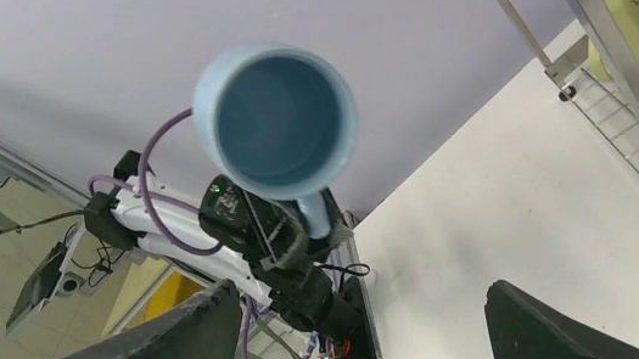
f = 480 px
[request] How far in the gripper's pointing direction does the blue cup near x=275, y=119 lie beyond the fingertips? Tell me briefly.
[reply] 181 mm or so.
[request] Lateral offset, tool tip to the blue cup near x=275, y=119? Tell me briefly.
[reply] About 62 mm to the left, I think.
